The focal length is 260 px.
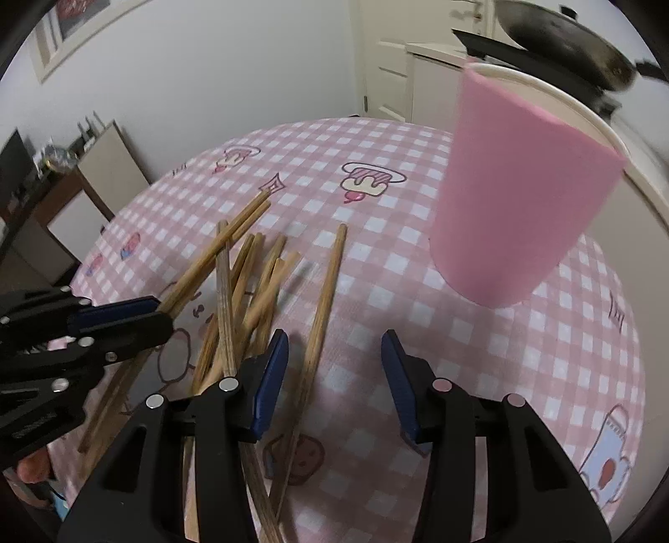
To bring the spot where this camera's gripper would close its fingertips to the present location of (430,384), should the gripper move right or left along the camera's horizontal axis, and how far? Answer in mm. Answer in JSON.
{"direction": "right", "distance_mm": 31}

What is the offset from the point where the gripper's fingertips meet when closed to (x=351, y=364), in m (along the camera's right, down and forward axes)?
(0.008, 0.009, -0.008)

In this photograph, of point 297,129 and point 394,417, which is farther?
point 297,129

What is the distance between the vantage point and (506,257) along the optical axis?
95mm

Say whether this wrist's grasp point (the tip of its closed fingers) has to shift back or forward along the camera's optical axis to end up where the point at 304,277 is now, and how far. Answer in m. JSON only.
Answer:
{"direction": "forward", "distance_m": 0.023}

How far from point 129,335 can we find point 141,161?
1.549 metres

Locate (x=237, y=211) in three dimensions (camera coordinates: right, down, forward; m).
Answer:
(-0.076, -0.049, 0.193)

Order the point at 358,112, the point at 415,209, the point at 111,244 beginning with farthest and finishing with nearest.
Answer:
the point at 358,112
the point at 111,244
the point at 415,209

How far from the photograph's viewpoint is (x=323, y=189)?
19.4 cm

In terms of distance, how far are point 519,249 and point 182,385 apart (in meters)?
0.185

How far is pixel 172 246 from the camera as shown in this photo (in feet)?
0.600

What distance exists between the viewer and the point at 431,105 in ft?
1.247

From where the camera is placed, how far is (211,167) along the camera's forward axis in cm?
24.2

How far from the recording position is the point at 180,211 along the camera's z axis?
8.15 inches

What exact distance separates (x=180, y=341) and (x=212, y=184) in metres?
0.156

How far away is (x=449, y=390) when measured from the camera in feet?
0.228

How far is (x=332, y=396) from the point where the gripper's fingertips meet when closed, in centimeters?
2.8

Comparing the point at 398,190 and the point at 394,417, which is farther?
the point at 398,190

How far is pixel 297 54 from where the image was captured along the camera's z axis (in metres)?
1.031

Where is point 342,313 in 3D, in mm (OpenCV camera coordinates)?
(5, 22, 137)

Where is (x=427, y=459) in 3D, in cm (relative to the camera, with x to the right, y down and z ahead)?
(4.3, 8.6, 9.1)

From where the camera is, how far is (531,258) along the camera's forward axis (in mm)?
88

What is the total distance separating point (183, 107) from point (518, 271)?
153.0cm

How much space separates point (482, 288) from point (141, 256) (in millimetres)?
258

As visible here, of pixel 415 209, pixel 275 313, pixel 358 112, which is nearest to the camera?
pixel 275 313

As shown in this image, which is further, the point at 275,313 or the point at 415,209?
the point at 415,209

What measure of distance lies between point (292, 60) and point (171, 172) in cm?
130.9
